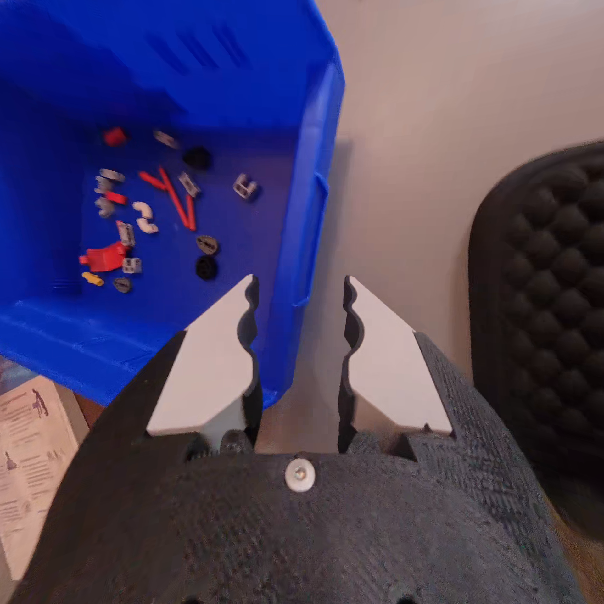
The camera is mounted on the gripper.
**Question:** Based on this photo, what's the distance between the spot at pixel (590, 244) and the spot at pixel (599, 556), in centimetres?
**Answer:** The distance is about 18.3 centimetres.

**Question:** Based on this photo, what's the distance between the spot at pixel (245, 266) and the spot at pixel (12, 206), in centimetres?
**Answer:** The distance is about 20.7 centimetres.

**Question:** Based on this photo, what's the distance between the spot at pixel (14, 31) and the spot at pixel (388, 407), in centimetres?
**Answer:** The distance is about 29.4 centimetres.

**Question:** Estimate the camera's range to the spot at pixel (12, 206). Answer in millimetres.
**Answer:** Roughly 218 millimetres from the viewpoint.

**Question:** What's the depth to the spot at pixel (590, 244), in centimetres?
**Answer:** Depth: 13.0 centimetres.

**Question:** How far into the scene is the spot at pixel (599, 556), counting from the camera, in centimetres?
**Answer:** That's 15.0 centimetres.

